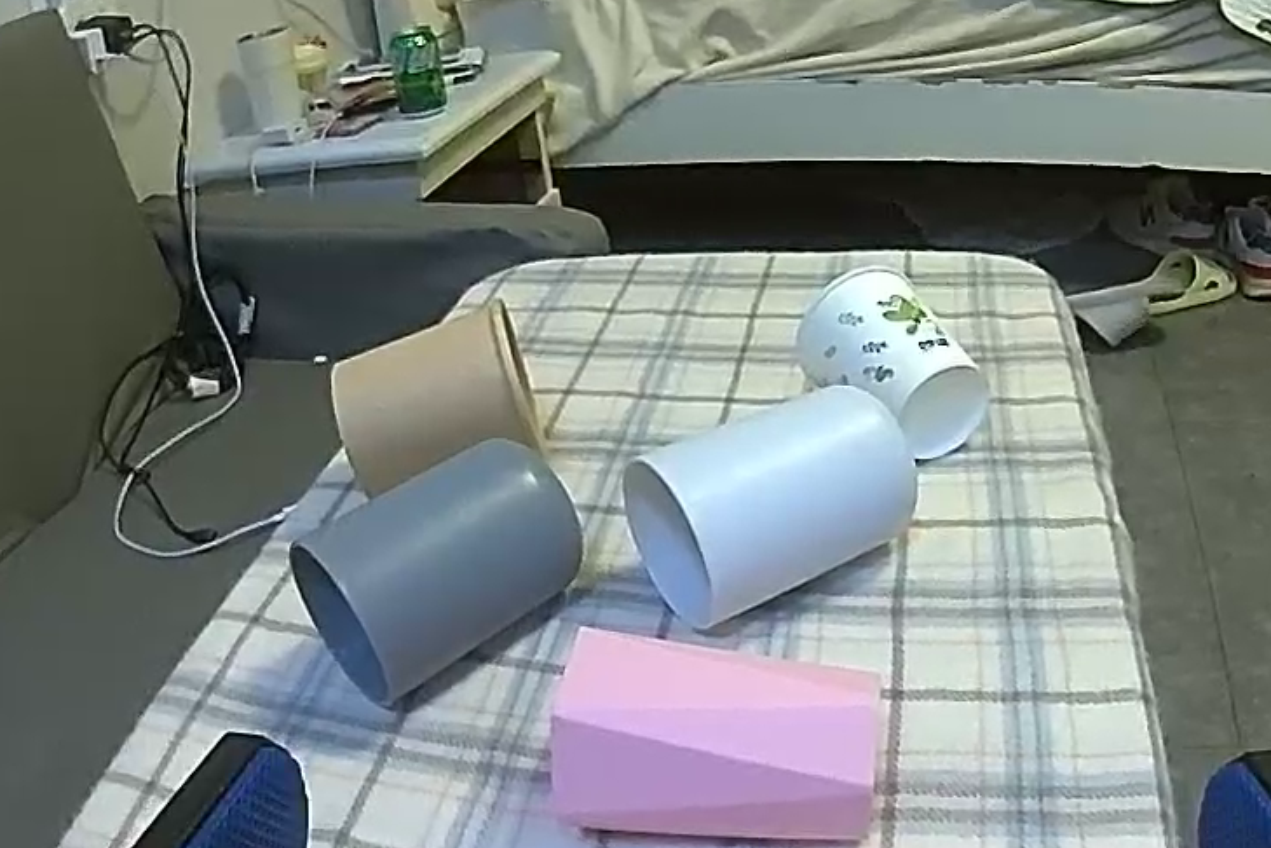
Query: Suppose the white paper cup at <869, 332> moved straight down the image without any sideways drift. Would it end up in the left half of the frame?
[A] yes
[B] no
Result: [B]
Query: Filling the blank in 'the white paper cup at <869, 332> is to the ___ of the grey cup at <443, 560>', which word makes it true, right or left?
[A] left
[B] right
Result: [B]
